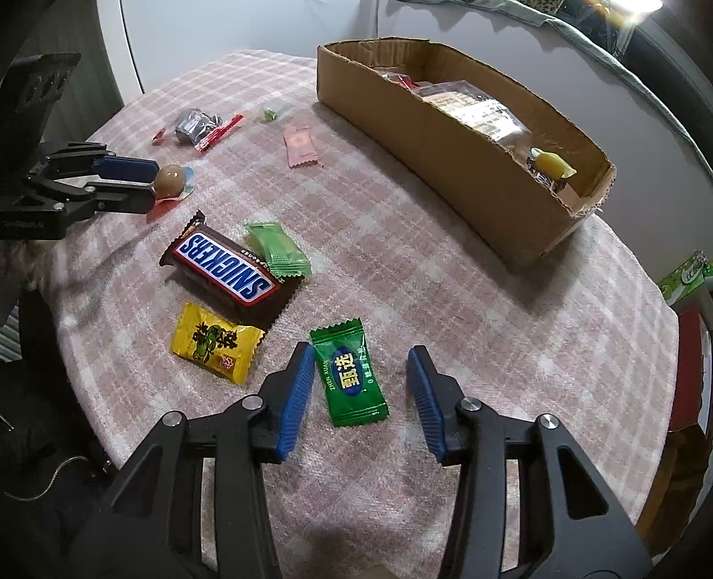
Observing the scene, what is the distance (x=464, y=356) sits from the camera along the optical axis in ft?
0.43

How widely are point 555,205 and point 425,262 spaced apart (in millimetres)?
81

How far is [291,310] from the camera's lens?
0.13m

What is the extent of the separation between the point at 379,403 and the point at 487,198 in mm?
125

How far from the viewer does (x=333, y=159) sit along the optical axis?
0.630ft

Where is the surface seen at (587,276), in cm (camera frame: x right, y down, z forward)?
(18.7, -0.4, 16.5)

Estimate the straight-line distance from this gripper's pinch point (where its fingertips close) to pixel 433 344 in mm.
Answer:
38

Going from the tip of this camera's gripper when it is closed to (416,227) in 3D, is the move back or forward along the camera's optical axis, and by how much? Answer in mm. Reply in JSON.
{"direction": "forward", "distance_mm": 39}

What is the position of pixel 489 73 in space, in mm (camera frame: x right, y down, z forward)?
(145, -229, 212)

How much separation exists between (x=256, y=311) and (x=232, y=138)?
17.1 centimetres

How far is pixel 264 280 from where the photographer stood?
0.411 feet

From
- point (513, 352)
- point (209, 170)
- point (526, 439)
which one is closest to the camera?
point (526, 439)

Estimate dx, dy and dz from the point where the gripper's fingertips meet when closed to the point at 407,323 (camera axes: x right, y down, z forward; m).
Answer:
(0.025, -0.015, 0.009)

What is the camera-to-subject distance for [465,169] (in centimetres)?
14.4

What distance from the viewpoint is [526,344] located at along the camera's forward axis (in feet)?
0.45

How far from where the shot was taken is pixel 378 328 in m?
0.13

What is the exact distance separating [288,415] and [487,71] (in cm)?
34.7

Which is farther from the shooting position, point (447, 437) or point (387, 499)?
point (387, 499)

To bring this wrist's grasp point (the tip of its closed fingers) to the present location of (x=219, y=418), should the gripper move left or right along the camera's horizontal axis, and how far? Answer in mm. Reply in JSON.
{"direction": "left", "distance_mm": 44}

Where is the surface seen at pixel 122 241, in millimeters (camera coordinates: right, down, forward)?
(-170, -29, 143)

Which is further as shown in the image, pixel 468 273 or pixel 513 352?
pixel 468 273

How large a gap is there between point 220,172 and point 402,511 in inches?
9.53

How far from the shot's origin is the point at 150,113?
23.1 centimetres

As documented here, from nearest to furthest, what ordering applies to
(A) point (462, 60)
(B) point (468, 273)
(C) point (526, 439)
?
(C) point (526, 439)
(B) point (468, 273)
(A) point (462, 60)

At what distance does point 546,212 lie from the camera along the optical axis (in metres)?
0.11

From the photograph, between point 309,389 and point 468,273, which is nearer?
point 309,389

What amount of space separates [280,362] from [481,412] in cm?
9.0
